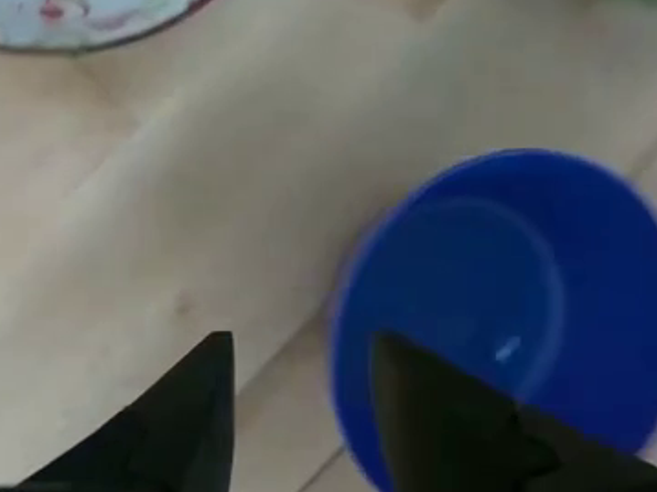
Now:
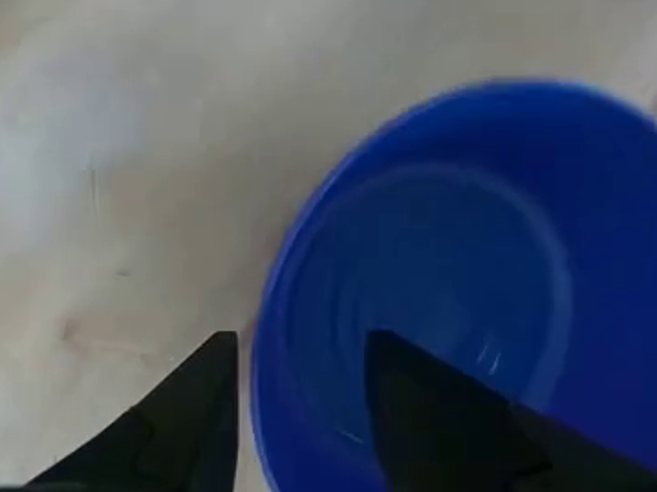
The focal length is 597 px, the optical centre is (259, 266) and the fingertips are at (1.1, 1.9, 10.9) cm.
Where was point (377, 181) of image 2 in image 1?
[430, 213]
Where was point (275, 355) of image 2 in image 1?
[340, 339]
